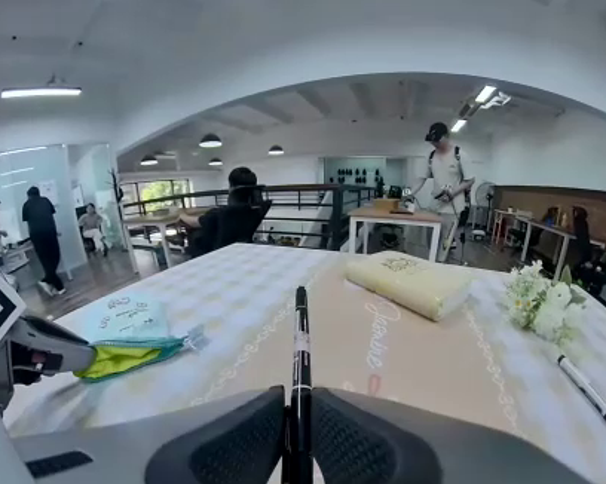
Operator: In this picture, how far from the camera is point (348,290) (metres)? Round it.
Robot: 0.44 metres
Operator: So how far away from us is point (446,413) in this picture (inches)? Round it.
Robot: 6 inches
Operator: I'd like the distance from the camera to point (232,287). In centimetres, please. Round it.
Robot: 47 centimetres
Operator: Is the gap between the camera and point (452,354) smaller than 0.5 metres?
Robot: yes
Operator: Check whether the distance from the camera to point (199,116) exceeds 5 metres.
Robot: no
